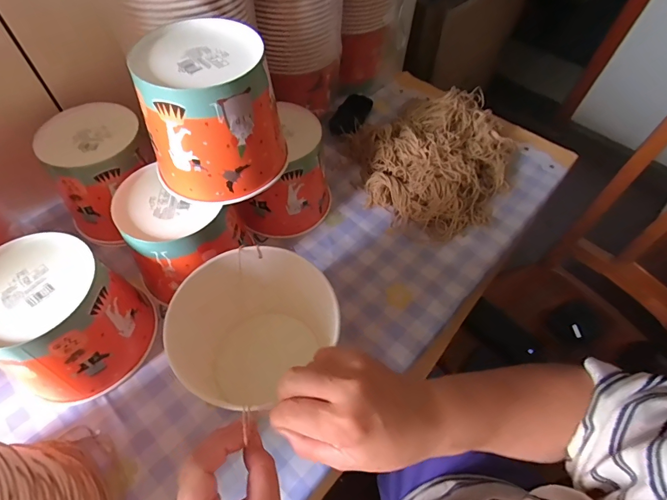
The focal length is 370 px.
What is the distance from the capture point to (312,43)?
54.8 centimetres

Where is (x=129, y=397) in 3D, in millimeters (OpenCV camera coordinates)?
(-241, 174, 435)

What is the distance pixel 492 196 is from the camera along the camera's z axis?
633 mm

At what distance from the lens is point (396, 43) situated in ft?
2.47

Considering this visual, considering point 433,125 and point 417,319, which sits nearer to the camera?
point 417,319

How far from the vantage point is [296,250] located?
0.56 meters

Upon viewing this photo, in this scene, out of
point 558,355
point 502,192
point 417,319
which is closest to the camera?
point 417,319

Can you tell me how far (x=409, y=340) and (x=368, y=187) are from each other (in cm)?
25.2

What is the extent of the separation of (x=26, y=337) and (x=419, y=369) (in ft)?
1.69

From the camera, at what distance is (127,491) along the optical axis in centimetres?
38.4

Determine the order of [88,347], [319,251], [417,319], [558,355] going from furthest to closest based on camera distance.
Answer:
[558,355] > [319,251] > [417,319] > [88,347]

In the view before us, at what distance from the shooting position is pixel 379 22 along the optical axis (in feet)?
2.19

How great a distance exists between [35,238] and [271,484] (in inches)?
14.23

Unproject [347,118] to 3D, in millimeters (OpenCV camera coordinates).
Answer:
(26, -241, 687)

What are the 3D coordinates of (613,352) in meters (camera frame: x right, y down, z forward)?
(0.596, 0.218, 0.818)

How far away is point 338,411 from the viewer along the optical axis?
0.24m

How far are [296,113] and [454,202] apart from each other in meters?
0.26

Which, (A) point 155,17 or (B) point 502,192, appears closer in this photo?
(A) point 155,17

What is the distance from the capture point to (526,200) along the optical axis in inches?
25.27

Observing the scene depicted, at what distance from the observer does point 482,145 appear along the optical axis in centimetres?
64.5

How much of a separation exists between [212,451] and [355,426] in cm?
10.4

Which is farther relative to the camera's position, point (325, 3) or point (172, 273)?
point (325, 3)

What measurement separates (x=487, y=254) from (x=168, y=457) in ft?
1.62
